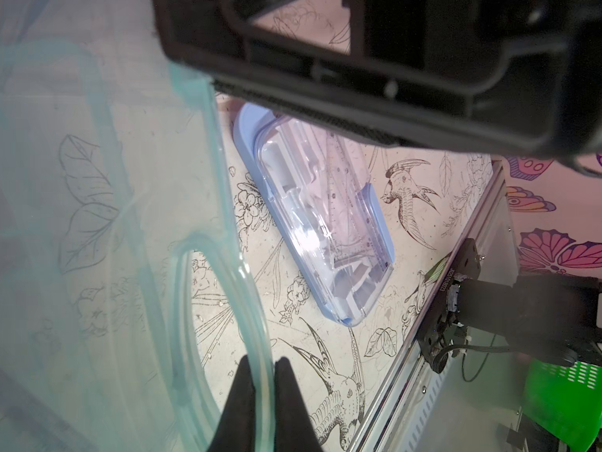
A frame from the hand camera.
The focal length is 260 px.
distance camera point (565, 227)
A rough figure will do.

about 58 cm

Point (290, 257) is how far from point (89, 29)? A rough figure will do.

about 19 cm

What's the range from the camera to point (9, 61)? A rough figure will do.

about 10 cm

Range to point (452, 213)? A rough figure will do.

about 44 cm

